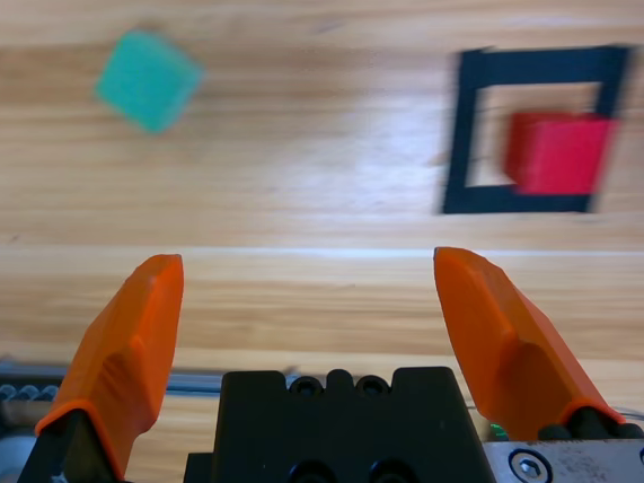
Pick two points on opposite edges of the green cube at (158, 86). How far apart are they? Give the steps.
Real span ~ 4.5 cm
Endpoints: (112, 56), (184, 104)
Span in pixels = sqrt((184 - 112)**2 + (104 - 56)**2) = 87 px
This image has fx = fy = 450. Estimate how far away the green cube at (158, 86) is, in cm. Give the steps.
Depth = focal length * real span / span in pixels = 450 * 4.5 / 87 = 23.3 cm
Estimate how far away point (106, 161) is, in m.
0.31
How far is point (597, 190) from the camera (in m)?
0.28
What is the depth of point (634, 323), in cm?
32.1
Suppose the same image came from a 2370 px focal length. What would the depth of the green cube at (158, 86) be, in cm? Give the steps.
Depth = focal length * real span / span in pixels = 2370 * 4.5 / 87 = 122.6 cm
